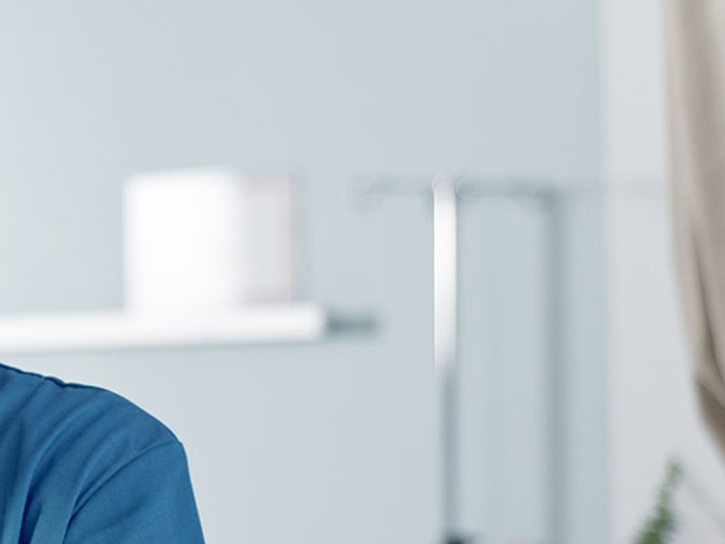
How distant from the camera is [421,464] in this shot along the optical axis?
2.76 m

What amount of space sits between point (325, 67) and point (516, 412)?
594 millimetres

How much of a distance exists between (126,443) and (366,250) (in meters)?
1.73

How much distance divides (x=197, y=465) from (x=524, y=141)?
749mm

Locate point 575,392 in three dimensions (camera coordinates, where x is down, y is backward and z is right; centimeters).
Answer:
(17, -267, 29)

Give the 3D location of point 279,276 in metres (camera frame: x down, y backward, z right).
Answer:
(0.01, -2.88, -0.13)

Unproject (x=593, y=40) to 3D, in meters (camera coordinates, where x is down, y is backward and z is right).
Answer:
(-0.31, -2.65, 0.30)

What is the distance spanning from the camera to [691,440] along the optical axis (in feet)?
8.40

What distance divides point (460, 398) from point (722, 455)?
17.9 inches

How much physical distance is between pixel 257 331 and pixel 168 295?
0.59ft

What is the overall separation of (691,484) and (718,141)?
460 millimetres

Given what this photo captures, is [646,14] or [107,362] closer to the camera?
[646,14]

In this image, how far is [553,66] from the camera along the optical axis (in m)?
2.68

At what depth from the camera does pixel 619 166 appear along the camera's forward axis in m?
2.63

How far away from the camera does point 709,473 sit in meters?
2.54

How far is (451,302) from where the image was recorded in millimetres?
2663

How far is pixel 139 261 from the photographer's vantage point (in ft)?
9.73

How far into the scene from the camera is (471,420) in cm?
273

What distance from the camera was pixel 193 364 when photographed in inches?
117
